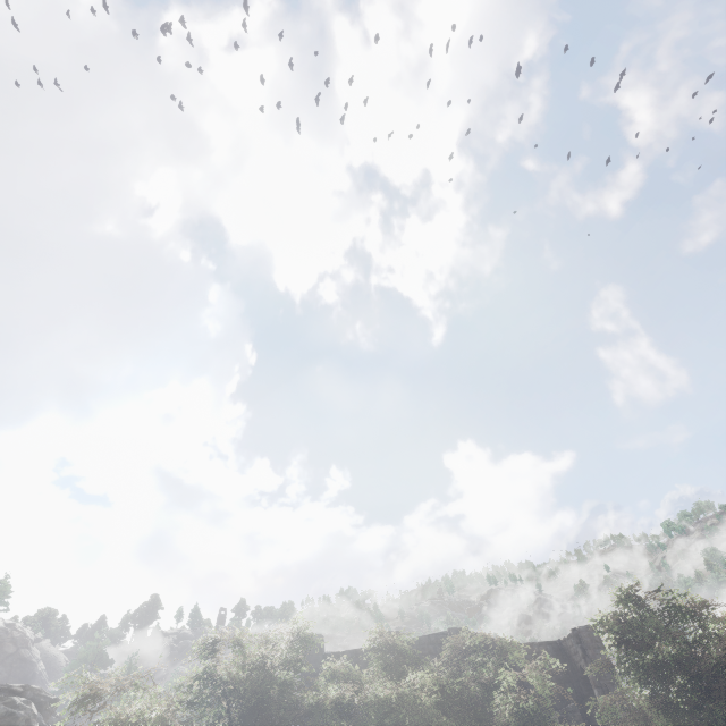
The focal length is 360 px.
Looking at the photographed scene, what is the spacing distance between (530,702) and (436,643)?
12.0m

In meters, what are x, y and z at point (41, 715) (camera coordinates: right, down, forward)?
(-16.21, 17.75, 18.30)

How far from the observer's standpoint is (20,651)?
49469 mm

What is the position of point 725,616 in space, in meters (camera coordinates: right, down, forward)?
(17.27, 12.08, 17.30)

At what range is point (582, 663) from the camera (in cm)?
2670

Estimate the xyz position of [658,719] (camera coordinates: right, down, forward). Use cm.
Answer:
(988, 1192, 1213)

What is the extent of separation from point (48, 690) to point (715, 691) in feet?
249

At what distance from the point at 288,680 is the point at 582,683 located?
2612cm

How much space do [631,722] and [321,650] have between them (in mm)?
16650

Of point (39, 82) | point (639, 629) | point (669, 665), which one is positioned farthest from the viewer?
point (39, 82)

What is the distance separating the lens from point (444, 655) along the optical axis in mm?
16016

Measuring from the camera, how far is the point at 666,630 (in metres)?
15.1

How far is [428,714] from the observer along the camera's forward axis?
1245 centimetres

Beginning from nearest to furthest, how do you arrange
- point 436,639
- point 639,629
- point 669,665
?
point 669,665, point 639,629, point 436,639

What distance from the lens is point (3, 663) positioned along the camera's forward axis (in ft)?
155

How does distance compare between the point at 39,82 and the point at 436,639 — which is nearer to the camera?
the point at 436,639

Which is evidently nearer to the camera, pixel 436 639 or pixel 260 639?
pixel 260 639

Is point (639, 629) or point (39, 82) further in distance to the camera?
point (39, 82)

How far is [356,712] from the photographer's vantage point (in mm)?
12820

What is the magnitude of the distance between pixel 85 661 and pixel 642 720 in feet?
215

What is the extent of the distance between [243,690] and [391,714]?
17.1 feet

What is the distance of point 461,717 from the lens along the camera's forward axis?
1266cm

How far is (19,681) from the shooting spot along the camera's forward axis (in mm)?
48812
